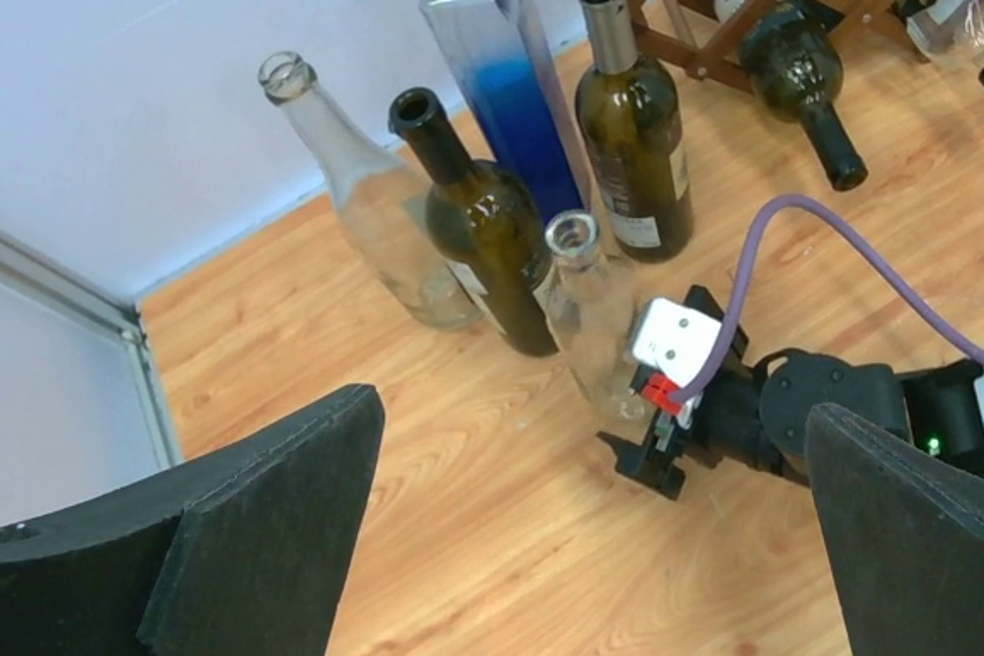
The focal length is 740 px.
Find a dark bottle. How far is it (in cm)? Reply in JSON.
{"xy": [482, 220], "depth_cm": 47.8}
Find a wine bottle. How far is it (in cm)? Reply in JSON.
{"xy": [789, 55], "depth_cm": 61.1}
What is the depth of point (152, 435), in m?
0.717
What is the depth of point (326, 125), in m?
0.464
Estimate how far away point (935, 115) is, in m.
0.682
